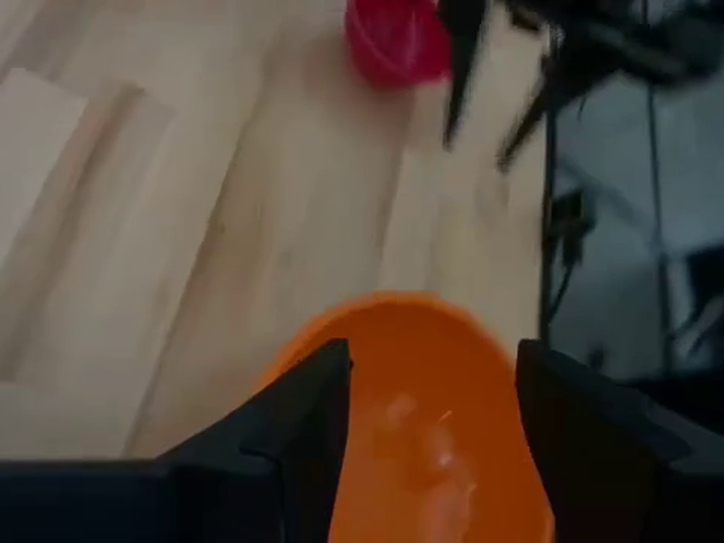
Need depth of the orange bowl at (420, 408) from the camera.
Roughly 37 centimeters from the viewpoint.

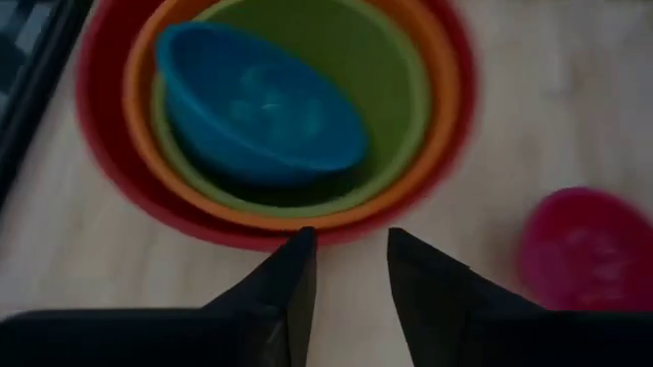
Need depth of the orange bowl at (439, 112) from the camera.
Roughly 21 centimeters from the viewpoint.

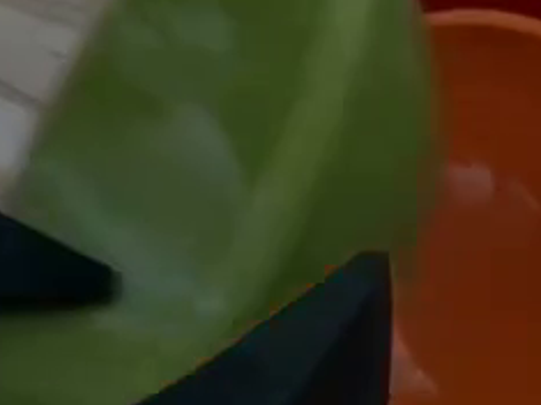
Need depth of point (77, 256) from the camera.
Roughly 29 centimeters from the viewpoint.

